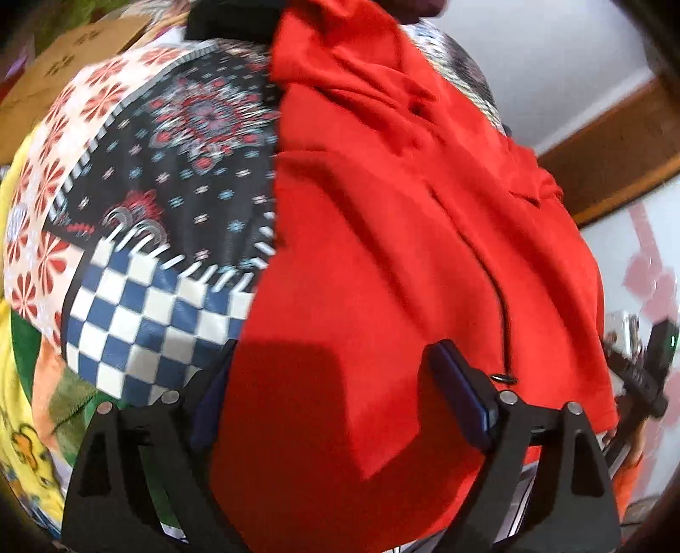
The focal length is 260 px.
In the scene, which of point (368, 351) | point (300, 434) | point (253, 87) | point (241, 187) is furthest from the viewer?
point (253, 87)

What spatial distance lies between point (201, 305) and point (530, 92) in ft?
6.999

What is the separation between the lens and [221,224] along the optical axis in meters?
0.131

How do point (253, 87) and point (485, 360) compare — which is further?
point (253, 87)

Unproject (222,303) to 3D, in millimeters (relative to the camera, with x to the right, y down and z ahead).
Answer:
(-56, 13, 115)

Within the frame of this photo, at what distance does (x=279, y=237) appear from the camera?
138 mm

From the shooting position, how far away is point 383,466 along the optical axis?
87 mm

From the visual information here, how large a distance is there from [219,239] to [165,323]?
5.2cm

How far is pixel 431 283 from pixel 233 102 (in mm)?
199

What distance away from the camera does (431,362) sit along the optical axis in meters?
0.108

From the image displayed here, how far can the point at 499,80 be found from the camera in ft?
3.647

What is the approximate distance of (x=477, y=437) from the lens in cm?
6.1

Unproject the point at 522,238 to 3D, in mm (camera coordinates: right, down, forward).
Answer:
(123, -25, 146)

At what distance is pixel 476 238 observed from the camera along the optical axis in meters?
0.148

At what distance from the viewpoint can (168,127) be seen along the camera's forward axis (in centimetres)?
12.9

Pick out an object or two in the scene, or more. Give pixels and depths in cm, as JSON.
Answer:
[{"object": "red jacket", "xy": [383, 238], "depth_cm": 12.9}, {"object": "patchwork quilt", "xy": [162, 179], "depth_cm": 12.2}]

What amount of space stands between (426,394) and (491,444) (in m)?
0.049

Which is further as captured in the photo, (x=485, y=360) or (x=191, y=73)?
(x=191, y=73)
